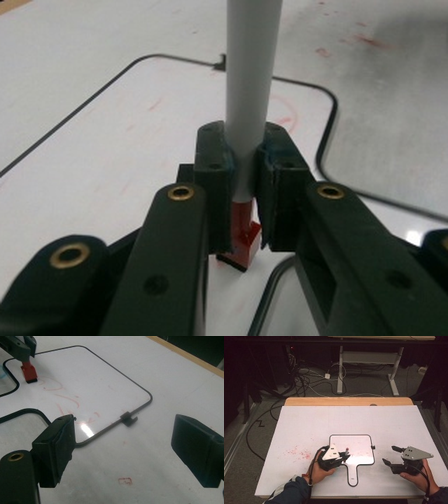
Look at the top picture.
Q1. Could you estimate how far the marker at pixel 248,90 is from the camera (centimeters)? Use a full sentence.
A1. The z-distance from the camera to the marker at pixel 248,90 is 8.2 centimeters.

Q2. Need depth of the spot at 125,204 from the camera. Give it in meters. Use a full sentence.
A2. The z-distance from the camera to the spot at 125,204 is 0.152 meters.

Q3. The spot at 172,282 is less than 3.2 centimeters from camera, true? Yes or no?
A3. No.

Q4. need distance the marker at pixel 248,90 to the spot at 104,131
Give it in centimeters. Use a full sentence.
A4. In the real scene, the marker at pixel 248,90 and the spot at 104,131 are separated by 13.7 centimeters, point to point.

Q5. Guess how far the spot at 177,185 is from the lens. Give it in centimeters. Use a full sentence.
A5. Measured from the camera, the spot at 177,185 is 7.8 centimeters away.

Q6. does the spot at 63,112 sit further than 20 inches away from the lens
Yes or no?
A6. No.

